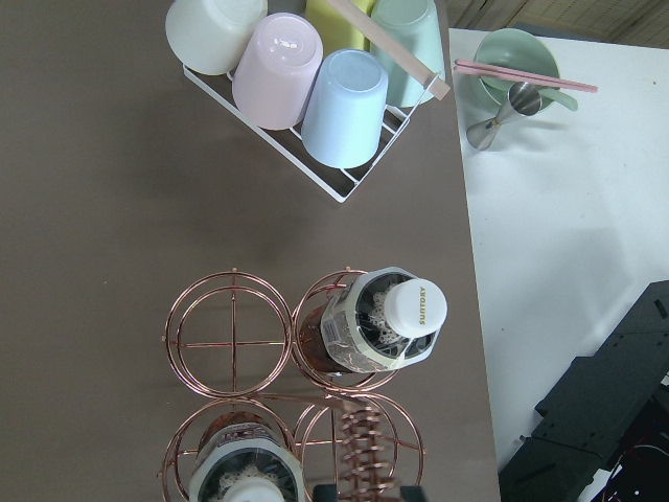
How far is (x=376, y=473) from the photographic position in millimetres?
261

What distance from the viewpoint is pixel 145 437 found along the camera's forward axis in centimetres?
45.4

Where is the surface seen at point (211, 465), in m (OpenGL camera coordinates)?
(-0.071, -0.122, -0.279)

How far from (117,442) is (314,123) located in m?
0.342

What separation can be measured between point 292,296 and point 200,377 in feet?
0.394

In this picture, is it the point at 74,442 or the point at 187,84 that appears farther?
the point at 187,84

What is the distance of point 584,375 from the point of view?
24.75 inches

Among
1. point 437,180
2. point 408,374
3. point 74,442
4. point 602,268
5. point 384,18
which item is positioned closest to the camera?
point 384,18

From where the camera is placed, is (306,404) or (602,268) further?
(602,268)

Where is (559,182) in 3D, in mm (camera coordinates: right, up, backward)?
(338, 107, -731)

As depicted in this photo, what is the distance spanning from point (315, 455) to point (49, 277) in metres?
0.309

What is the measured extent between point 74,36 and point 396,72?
1.138 ft

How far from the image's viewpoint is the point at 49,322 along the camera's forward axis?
45.5 centimetres

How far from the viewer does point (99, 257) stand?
18.75 inches

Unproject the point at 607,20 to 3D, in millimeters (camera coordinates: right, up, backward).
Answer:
(943, 807, -1671)

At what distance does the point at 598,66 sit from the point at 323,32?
567 mm

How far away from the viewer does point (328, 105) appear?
40.5 cm

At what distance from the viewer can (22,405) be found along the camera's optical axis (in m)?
0.437

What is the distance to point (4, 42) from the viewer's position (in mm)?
498

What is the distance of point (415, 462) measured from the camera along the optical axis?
50.0 cm

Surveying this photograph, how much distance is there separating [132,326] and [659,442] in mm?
575

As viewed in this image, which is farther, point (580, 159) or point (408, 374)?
point (580, 159)

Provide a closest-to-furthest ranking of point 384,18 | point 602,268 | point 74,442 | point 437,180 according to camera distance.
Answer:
point 384,18, point 74,442, point 437,180, point 602,268
